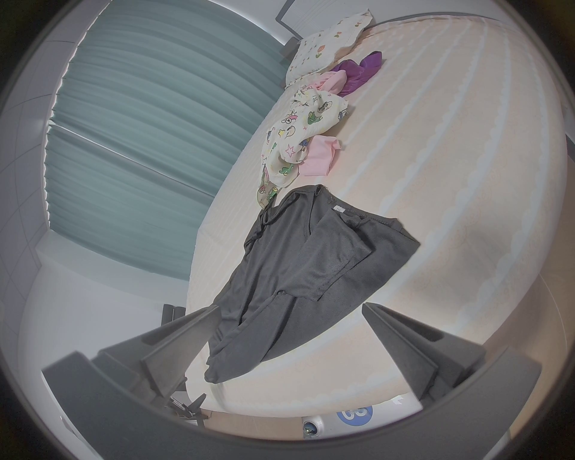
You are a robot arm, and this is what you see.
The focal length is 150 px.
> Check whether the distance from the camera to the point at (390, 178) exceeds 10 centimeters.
Yes.
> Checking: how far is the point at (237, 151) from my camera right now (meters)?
Approx. 1.434 meters.
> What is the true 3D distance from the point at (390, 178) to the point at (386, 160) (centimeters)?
Approx. 3.6 centimeters.
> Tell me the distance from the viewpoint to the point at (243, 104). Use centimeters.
Approx. 117.7 centimeters.
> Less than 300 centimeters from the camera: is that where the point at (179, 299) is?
Yes.
